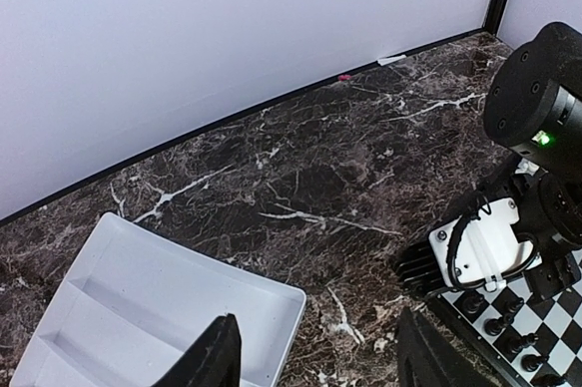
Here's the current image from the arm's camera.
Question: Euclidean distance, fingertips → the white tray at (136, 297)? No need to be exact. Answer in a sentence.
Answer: It's 0.33m.

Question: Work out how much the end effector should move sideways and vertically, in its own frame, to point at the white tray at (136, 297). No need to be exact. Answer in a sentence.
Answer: It's 0.20m left and 0.20m down.

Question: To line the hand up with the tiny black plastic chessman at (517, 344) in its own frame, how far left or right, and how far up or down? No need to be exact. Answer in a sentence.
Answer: The gripper should go 0.20m right and 0.20m down.

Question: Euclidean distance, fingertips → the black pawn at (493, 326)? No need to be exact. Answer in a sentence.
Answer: It's 0.29m.

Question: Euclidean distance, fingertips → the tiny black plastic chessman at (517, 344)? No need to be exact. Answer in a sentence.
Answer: It's 0.30m.

